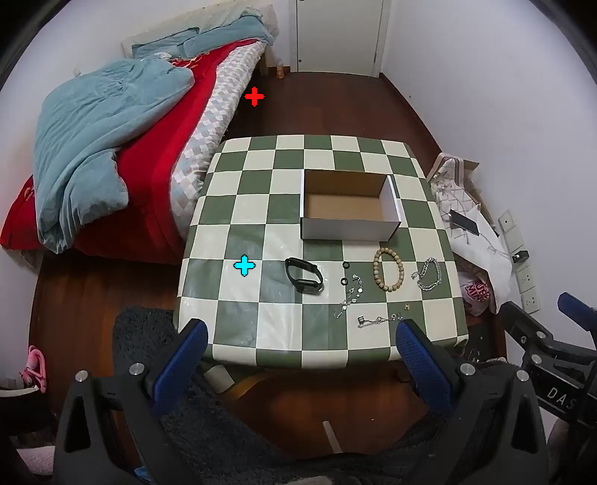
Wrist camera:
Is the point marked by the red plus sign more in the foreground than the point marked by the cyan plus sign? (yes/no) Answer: No.
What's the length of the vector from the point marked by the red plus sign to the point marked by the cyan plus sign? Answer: About 1777 millimeters.
